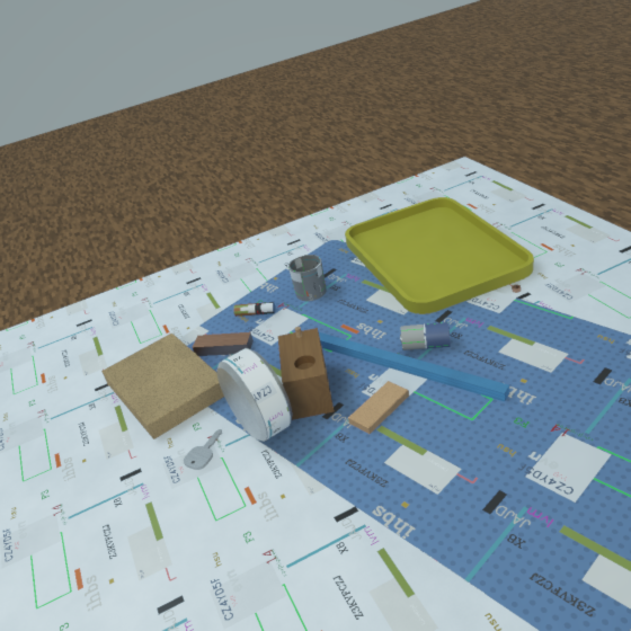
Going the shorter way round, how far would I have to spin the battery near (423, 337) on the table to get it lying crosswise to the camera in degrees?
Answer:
6 degrees
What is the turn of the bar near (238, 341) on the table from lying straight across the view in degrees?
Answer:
8 degrees
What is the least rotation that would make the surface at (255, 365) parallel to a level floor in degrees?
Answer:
16 degrees
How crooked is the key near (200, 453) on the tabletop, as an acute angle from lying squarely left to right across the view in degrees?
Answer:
61 degrees
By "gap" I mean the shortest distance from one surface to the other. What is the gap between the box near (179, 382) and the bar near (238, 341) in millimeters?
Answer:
6 mm
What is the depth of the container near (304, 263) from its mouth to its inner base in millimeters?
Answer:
40 mm
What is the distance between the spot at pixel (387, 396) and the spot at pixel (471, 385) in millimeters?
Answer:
81 mm
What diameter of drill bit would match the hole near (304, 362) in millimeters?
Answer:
21 mm
